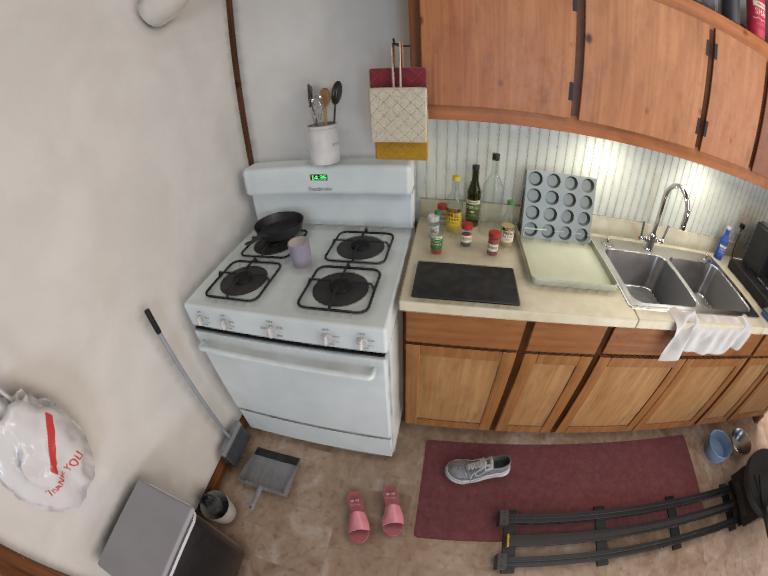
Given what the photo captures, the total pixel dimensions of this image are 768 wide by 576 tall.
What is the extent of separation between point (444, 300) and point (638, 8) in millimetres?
1157

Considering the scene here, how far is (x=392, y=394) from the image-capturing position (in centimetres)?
120.2

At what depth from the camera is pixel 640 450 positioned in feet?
4.235

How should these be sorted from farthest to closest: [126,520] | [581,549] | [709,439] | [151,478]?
1. [709,439]
2. [581,549]
3. [151,478]
4. [126,520]

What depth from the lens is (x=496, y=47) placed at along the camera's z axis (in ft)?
2.561

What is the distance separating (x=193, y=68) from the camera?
961mm

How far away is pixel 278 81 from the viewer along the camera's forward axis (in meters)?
1.230

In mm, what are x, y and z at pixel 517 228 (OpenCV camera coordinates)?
(556, -248, 1324)

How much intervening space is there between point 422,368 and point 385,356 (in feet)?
0.900

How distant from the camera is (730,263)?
106.9cm

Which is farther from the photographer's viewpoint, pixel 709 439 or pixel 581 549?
pixel 709 439

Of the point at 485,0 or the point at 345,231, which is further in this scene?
the point at 345,231

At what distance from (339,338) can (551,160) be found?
1093 millimetres

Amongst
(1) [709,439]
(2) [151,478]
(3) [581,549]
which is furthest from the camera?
(1) [709,439]

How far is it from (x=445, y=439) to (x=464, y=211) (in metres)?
1.084

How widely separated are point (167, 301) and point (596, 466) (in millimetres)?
2027

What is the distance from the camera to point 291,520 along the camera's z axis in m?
1.210

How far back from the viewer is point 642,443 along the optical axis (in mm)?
1319

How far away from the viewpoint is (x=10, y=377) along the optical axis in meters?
0.438

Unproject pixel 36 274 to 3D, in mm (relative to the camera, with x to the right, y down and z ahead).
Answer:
(-870, -34, 529)

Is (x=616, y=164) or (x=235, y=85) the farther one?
(x=235, y=85)

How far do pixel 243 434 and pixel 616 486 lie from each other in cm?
187.4

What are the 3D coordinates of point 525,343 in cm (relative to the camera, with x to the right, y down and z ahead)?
(48.7, 19.1, 108.8)
